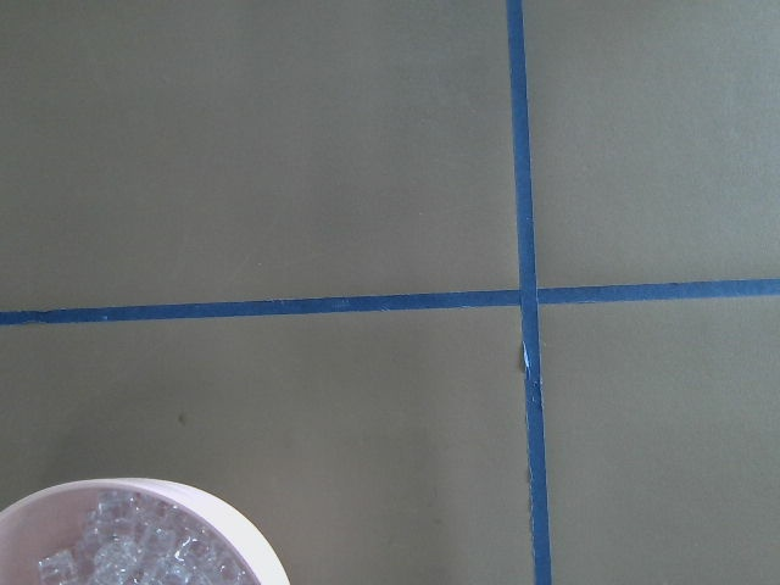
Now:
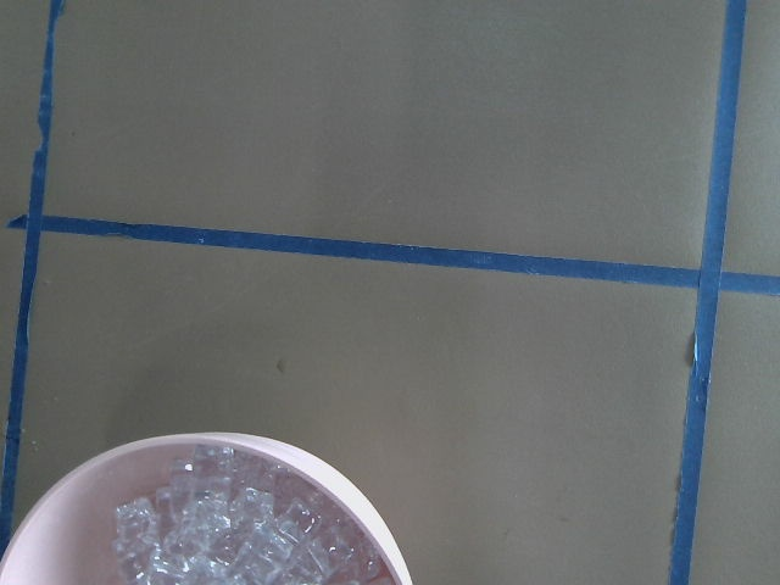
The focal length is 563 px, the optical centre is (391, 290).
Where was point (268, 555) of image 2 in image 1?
out of view
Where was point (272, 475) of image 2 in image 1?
[171, 515]
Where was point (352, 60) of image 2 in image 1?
[217, 152]
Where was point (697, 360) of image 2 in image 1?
[529, 366]
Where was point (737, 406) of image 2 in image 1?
[568, 401]
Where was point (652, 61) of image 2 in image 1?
[458, 124]
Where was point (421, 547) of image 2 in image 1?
[318, 565]
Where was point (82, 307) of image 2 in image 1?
[7, 389]
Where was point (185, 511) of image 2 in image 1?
[99, 555]
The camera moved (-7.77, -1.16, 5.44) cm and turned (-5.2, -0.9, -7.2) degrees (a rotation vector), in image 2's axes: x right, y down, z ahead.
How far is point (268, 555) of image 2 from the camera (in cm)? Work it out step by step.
Same point in image 1: out of view, so can't triangulate
Depth by eye ≈ 28.9 cm
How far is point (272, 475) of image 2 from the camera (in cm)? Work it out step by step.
Same point in image 1: (171, 515)
Lens distortion: small
With the camera's turn undone = (171, 515) rotated by (5.2, 0.9, 7.2) degrees = (165, 429)
Disparity in x = 165 - 272 = -107 px
Pixels from centre = 165 - 391 = -226 px
Depth = (focal length · move right - pixels from centre · move ahead) / disparity = (563 · (-7.77) - (-226) · 5.44) / (-107) = (-4374.51 - (-1229.44)) / (-107) = -3145.07 / (-107) = 29.4 cm
